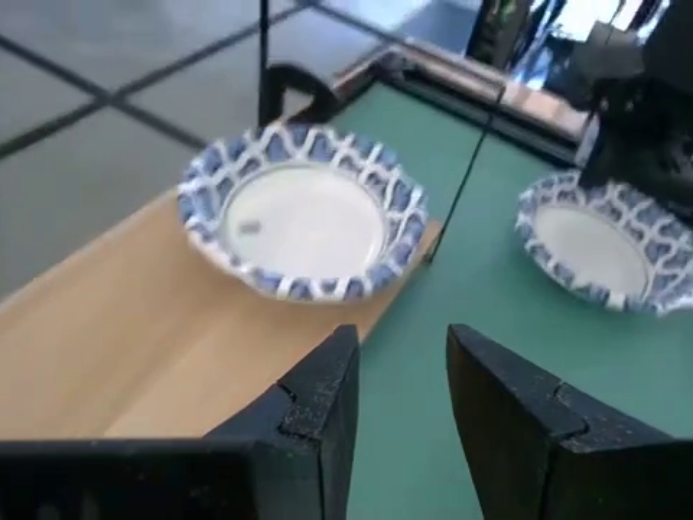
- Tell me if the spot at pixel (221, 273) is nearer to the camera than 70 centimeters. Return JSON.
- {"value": true}
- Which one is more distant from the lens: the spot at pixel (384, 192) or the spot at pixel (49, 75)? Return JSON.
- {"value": "spot at pixel (49, 75)"}
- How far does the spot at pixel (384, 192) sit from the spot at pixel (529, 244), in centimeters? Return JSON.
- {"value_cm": 15.1}
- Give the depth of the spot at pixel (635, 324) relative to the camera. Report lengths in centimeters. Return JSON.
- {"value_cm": 43.7}
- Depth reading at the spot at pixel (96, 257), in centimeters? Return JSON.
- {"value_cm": 34.8}
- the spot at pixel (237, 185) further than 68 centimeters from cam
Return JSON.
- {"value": false}
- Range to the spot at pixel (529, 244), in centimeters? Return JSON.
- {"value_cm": 43.1}
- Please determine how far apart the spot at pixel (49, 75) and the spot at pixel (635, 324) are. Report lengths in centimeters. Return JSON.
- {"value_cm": 242.7}
